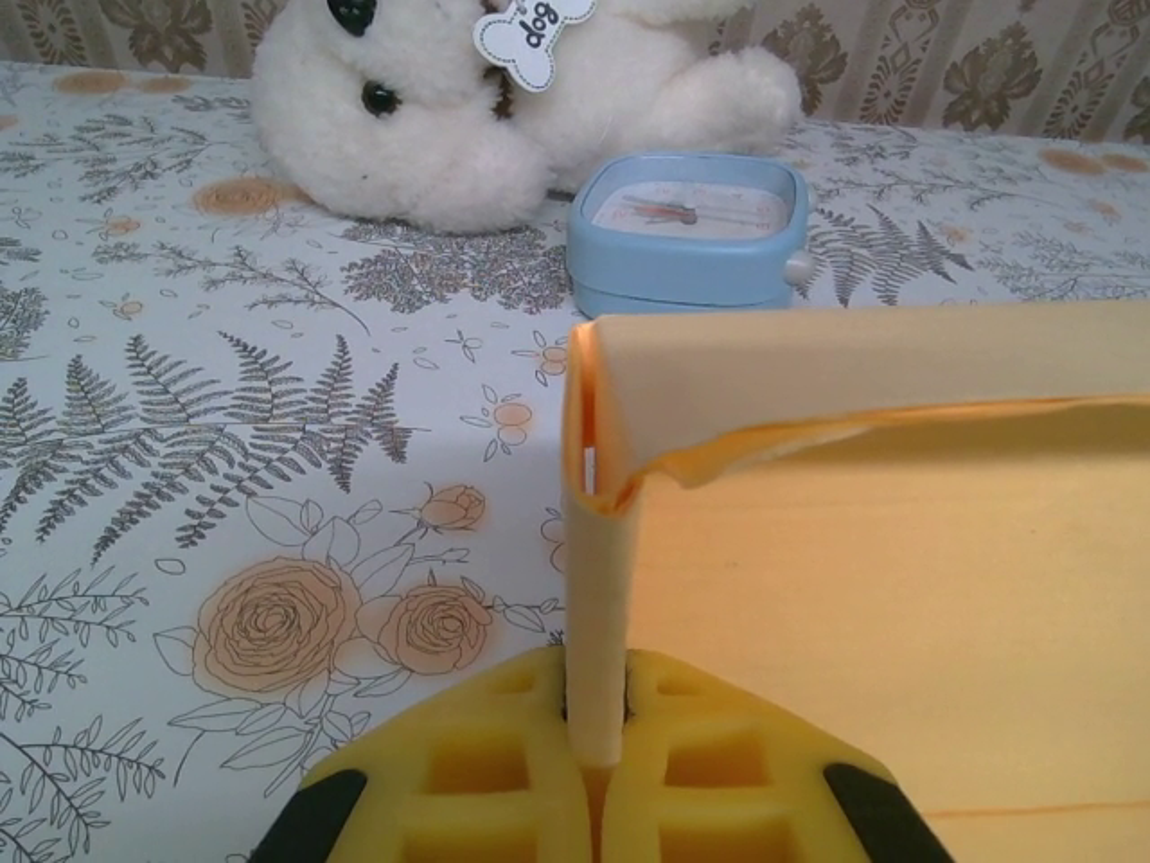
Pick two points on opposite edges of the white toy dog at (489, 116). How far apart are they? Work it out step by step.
Real size ≈ 23.7 cm
Edge pixels: (254, 116), (800, 116)
Size in pixels = 800 - 254 = 546 px
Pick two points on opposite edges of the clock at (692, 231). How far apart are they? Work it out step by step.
Real size ≈ 8.6 cm
Edge pixels: (569, 237), (806, 226)
Size in pixels = √((806 - 569)² + (237 - 226)²) = 237 px
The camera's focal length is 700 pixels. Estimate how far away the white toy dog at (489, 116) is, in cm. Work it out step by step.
Distance from the camera = focal length × real size / size in pixels = 700 × 23.7 / 546 = 30.4 cm
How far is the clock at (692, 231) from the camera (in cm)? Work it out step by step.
Distance from the camera = focal length × real size / size in pixels = 700 × 8.6 / 237 = 25.4 cm
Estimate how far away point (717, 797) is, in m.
0.06
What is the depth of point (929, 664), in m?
0.12
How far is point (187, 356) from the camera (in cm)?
24.9
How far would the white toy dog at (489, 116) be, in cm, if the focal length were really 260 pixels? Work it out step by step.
Distance from the camera = focal length × real size / size in pixels = 260 × 23.7 / 546 = 11.3 cm
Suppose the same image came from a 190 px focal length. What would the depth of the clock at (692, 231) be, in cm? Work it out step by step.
Distance from the camera = focal length × real size / size in pixels = 190 × 8.6 / 237 = 6.9 cm
